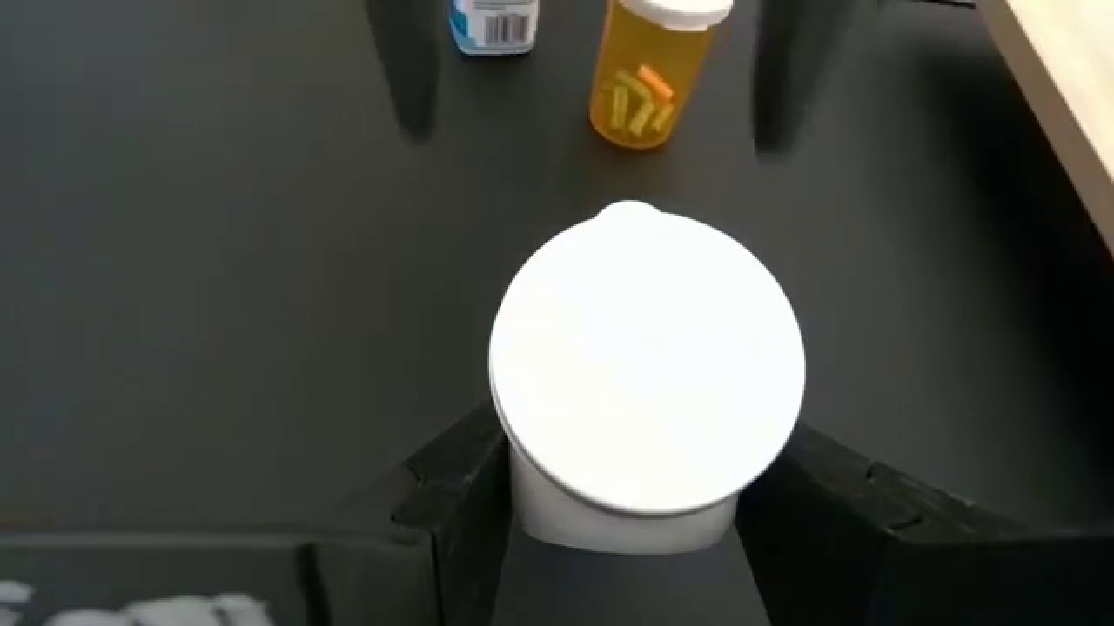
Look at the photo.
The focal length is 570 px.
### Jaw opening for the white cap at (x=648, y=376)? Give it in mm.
Edge to edge, the white cap at (x=648, y=376) spans 41 millimeters.

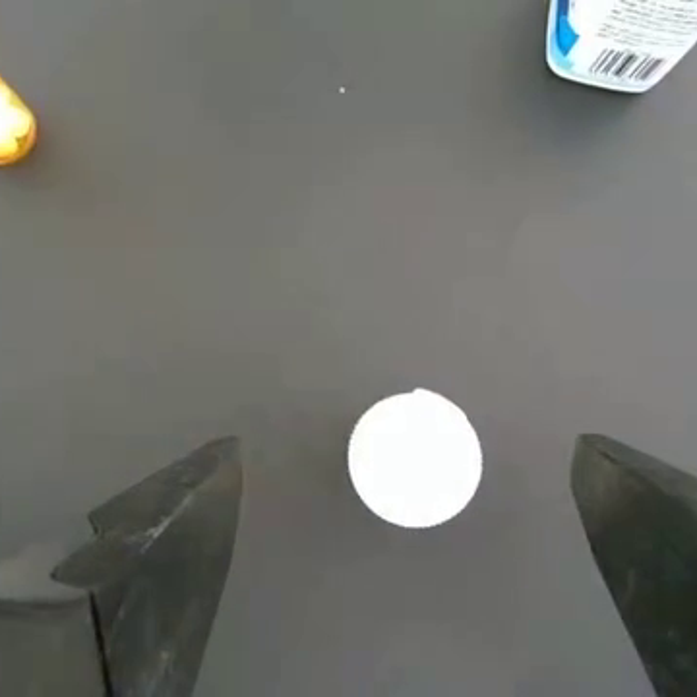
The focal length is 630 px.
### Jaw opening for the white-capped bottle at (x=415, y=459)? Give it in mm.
Edge to edge, the white-capped bottle at (x=415, y=459) spans 27 millimeters.

